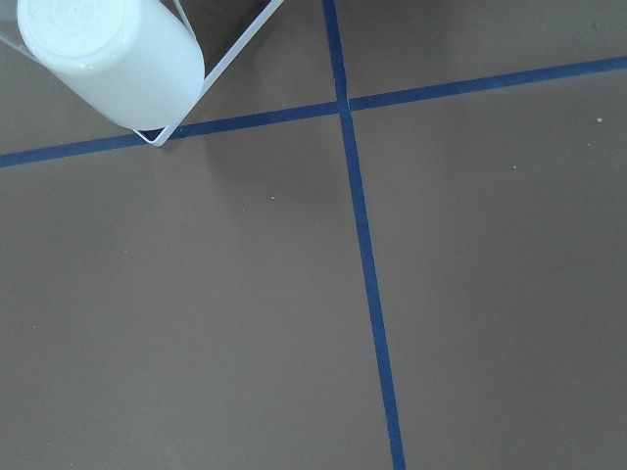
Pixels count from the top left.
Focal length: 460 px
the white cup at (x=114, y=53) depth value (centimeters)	20.4
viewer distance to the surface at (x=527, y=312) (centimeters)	36.0
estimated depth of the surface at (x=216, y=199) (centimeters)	36.4
